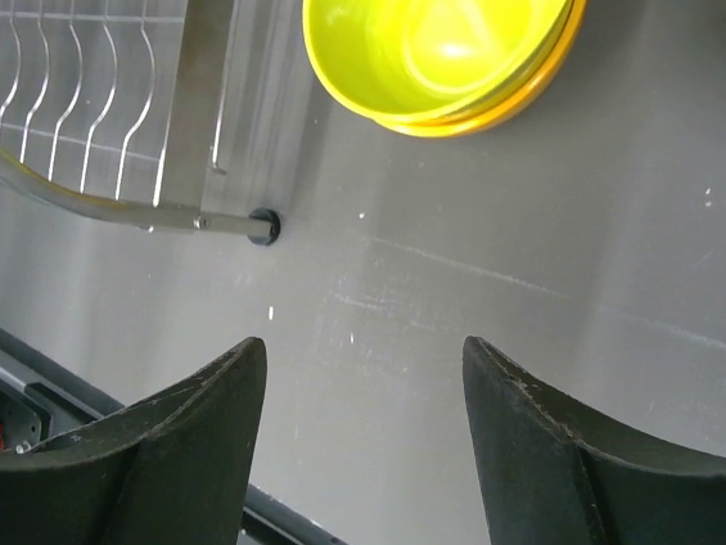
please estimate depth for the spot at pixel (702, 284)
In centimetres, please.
about 21.0 cm
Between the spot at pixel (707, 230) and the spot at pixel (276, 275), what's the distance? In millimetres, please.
about 233 mm
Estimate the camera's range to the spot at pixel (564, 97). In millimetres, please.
about 236 mm
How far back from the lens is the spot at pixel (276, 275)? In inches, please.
about 12.7 in
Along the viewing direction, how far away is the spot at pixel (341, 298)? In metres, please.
about 0.300 m
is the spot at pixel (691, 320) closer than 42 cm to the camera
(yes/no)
yes
